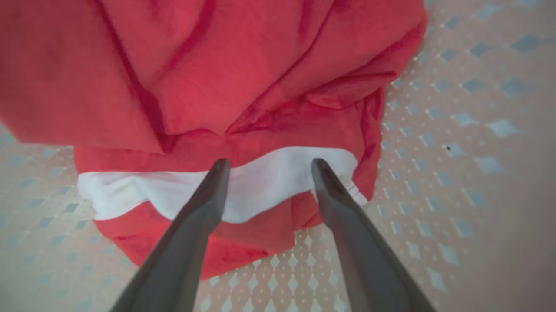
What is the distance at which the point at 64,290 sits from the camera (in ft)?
0.358

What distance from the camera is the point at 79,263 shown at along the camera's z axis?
0.122m

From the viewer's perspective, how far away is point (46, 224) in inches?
4.77

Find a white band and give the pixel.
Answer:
[269, 190]

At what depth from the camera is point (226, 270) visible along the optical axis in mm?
137

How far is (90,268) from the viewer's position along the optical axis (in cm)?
12.3

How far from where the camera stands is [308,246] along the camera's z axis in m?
0.138

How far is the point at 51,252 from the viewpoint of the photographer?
0.117 m
